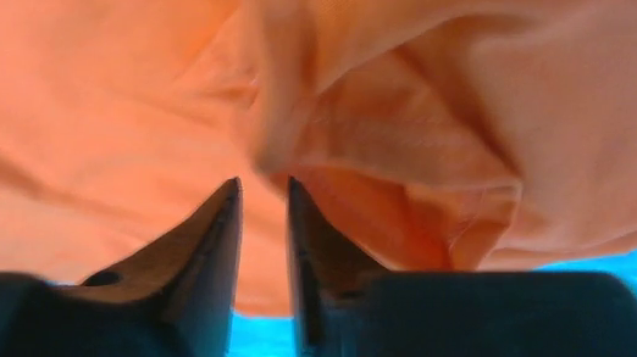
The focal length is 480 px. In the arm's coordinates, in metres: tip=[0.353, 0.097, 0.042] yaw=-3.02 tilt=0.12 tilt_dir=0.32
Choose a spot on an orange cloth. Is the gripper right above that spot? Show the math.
Orange cloth: pixel (411, 27)
Going straight down, the gripper lands at: (267, 160)
Error right in the picture ≈ 0.038 m
Error up in the picture ≈ 0.046 m
Picture right, in the arm's axes = (cos(yaw), sin(yaw)) = (cos(-3.02), sin(-3.02)) = (-0.993, -0.121)
Picture up, in the arm's axes = (-sin(yaw), cos(yaw)) = (0.121, -0.993)
Move = error right × picture right + error up × picture up = 0.038 × (-0.993, -0.121) + 0.046 × (0.121, -0.993) = (-0.032, -0.050) m
New position = tip + move = (0.353, 0.097) + (-0.032, -0.050) = (0.321, 0.047) m
Distance to move = √((-0.032)² + (-0.050)²) = 0.059 m
Lined up (within 0.02 m)? 0.059 ≥ 0.02, so no
